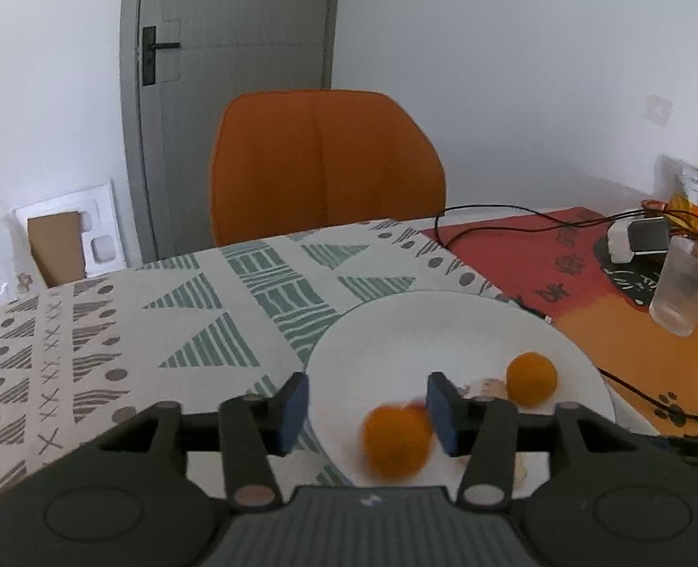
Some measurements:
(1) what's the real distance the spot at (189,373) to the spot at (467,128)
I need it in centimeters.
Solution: 98.2 cm
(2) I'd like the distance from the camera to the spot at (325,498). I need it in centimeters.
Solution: 5.8 cm
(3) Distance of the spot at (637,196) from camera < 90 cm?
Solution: Yes
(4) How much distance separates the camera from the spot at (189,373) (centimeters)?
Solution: 26.8 cm
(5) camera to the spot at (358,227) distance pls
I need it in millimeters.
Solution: 505 mm
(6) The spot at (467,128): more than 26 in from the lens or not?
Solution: Yes
